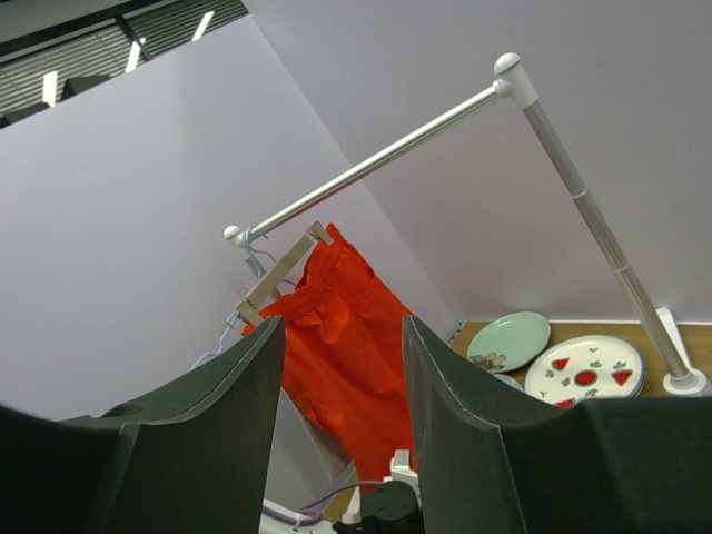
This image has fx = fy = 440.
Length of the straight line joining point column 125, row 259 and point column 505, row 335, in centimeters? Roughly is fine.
Estimated: 82 cm.
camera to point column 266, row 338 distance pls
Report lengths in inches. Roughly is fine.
Roughly 5 in from the viewpoint.
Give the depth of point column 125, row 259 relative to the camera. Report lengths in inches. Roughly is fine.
Roughly 31 in.
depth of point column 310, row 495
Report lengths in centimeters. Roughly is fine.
94 cm.
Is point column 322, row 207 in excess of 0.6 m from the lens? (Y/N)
Y
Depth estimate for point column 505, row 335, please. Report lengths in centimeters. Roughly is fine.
It's 102 cm away.
